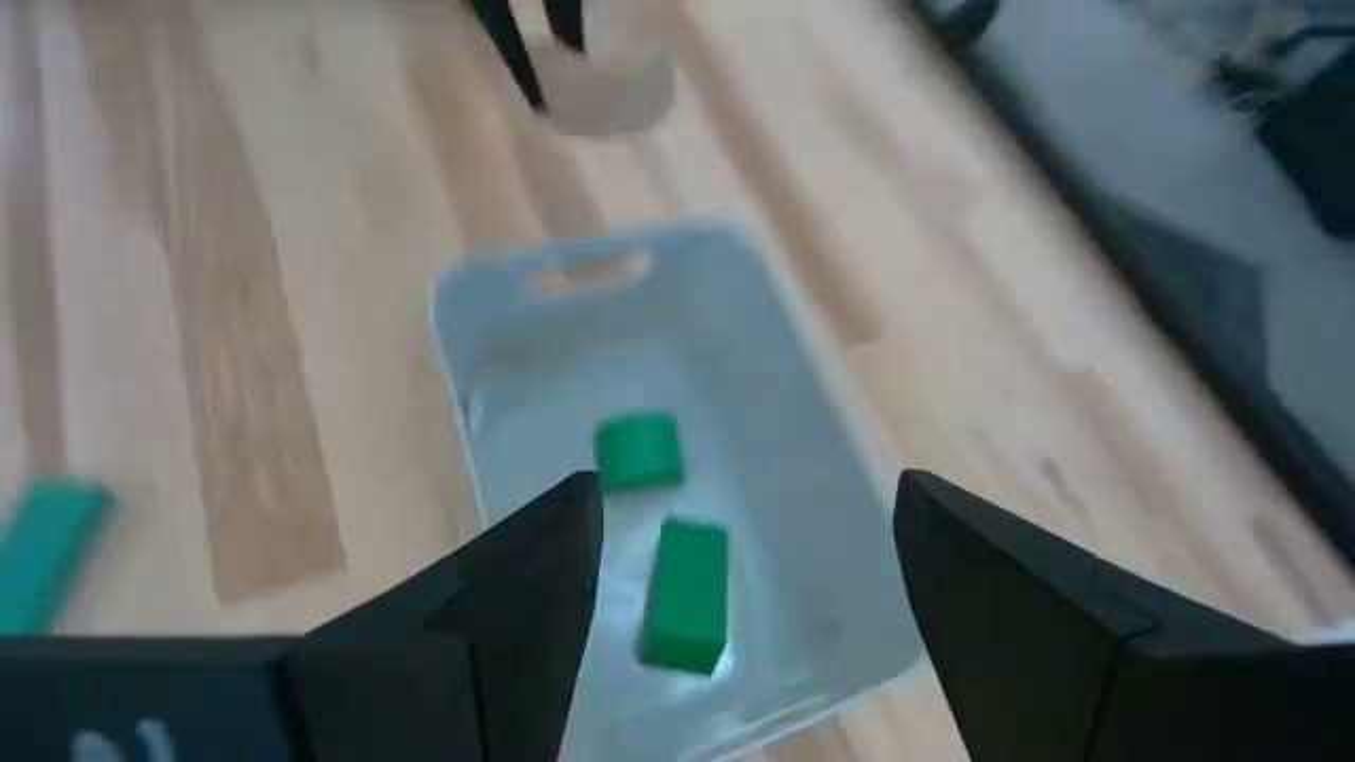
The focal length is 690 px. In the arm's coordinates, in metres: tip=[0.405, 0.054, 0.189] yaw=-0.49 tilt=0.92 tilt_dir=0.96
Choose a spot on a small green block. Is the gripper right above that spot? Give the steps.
Small green block: at (64, 504)
Spot straight below the gripper: (635, 679)
Gap right in the picture ≈ -0.220 m
Gap up in the picture ≈ 0.053 m
Picture right, in the arm's axes = (cos(yaw), sin(yaw)) = (cos(-0.49), sin(-0.49)) = (0.882, -0.471)
Picture up, in the arm's axes = (-sin(yaw), cos(yaw)) = (0.471, 0.882)
Move = gap right × picture right + gap up × picture up = -0.220 × (0.882, -0.471) + 0.053 × (0.471, 0.882) = (-0.169, 0.150) m
Goal = tip + move = (0.405, 0.054) + (-0.169, 0.150) = (0.236, 0.204) m
Distance to move = √((-0.169)² + 0.150²) = 0.226 m
Lined up (within 0.02 m)? 0.226 ≥ 0.02, so no
